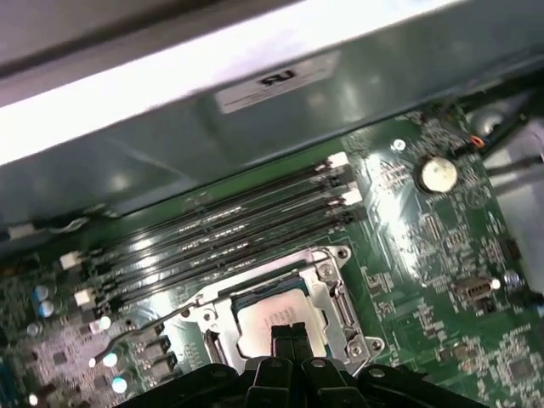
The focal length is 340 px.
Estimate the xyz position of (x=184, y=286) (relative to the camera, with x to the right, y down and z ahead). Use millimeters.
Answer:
(-48, 44, 188)

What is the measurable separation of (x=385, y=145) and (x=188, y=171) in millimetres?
113

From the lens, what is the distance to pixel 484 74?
172 mm

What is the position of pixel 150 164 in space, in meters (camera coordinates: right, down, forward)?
(-0.041, -0.015, 0.115)

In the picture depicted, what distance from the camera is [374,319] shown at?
19.1 cm

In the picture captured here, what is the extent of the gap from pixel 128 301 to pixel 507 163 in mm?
243

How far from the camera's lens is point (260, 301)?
18.2 cm

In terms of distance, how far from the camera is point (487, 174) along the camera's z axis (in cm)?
19.4

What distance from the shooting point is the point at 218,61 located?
4.1 cm

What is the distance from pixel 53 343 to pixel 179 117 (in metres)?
0.17

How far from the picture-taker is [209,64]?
4.1 centimetres

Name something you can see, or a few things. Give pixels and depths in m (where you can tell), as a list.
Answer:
- cpu cover (333, 291): 0.186 m
- thin wire locking lever (145, 330)

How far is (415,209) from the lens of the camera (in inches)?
7.59

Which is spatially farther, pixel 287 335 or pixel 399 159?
pixel 399 159

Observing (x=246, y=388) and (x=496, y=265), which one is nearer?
(x=246, y=388)

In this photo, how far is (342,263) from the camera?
19.0 cm

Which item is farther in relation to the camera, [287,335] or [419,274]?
[419,274]

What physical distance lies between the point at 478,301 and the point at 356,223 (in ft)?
0.27
